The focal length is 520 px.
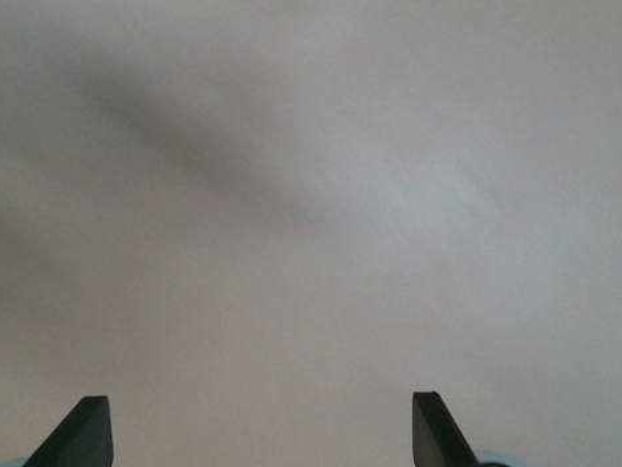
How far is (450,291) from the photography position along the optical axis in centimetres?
42.1

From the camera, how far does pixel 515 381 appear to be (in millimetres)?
439

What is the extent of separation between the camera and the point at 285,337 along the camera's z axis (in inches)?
16.76

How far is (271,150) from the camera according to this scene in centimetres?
39.3

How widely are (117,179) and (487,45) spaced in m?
0.30

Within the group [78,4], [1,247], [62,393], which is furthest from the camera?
[62,393]

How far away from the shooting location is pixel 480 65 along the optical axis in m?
0.38

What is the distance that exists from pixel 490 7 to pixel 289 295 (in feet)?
0.88

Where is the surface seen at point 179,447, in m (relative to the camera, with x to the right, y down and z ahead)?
(-0.113, 0.185, 0.445)

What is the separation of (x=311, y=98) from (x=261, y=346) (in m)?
0.20

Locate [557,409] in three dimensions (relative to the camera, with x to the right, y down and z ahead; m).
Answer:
(0.210, 0.149, 0.445)

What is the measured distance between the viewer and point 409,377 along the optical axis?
1.431 ft

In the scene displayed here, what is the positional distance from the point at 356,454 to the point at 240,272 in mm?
189

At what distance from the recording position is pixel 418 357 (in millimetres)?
432

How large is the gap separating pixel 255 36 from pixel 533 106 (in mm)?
218

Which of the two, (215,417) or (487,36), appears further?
(215,417)

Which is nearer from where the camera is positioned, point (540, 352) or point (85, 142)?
point (85, 142)

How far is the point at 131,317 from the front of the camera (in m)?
0.42

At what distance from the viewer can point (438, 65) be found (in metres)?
0.38

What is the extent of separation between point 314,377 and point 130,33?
0.31m

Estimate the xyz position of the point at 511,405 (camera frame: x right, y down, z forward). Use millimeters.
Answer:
(170, 145, 444)

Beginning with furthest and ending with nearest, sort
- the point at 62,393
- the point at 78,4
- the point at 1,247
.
1. the point at 62,393
2. the point at 1,247
3. the point at 78,4

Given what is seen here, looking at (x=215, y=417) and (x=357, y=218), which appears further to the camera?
(x=215, y=417)
